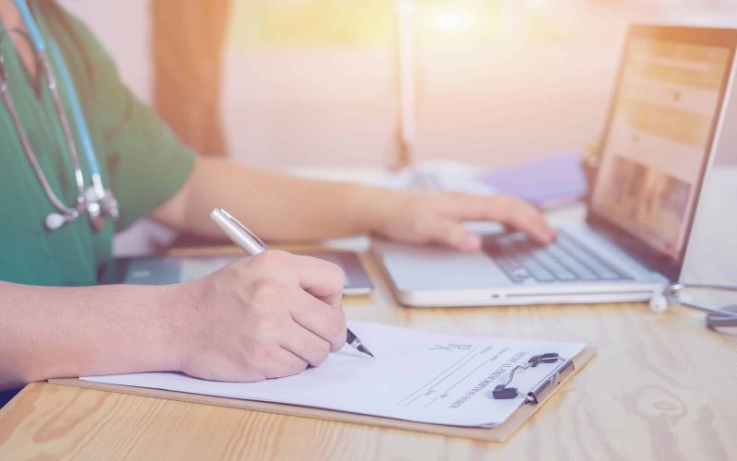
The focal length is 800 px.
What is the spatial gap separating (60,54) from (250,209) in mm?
349

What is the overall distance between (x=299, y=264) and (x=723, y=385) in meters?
0.39

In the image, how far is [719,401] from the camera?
68 cm

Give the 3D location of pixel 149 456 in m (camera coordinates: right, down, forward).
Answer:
(-0.16, 0.16, 0.58)

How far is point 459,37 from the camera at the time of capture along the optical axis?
254 cm

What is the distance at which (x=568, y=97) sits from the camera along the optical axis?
8.40ft

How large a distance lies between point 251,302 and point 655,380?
37cm

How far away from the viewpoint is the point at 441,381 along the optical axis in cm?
69

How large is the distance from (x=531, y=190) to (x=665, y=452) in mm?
914

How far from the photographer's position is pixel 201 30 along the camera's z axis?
2424 mm

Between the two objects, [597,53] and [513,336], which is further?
[597,53]

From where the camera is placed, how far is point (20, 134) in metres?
0.93

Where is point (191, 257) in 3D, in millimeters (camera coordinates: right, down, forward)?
(-242, 37, 1087)

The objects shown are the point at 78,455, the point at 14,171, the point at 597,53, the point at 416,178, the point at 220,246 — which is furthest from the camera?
the point at 597,53

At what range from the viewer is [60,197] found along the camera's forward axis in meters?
1.00

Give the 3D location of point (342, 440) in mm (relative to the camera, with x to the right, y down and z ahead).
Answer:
(-20, 159, 604)

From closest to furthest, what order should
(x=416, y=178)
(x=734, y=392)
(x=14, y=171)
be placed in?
1. (x=734, y=392)
2. (x=14, y=171)
3. (x=416, y=178)

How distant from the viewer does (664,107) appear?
3.40 feet

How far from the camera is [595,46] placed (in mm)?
2555

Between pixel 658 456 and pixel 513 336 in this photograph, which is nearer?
pixel 658 456

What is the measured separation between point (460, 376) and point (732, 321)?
13.4 inches

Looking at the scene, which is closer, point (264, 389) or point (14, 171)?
point (264, 389)

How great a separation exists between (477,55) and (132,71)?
1.07 m
